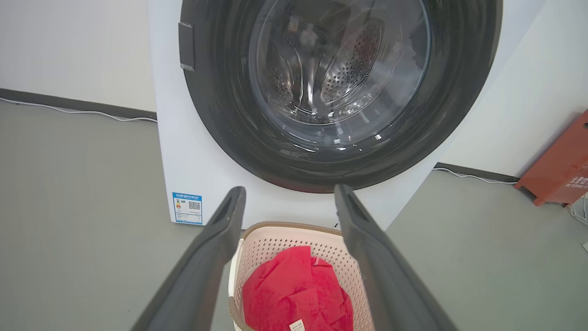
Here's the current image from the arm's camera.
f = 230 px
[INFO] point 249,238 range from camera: 0.479 metres
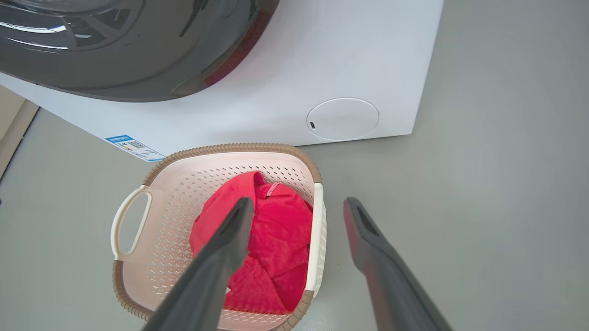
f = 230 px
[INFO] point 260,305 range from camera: 0.296 metres
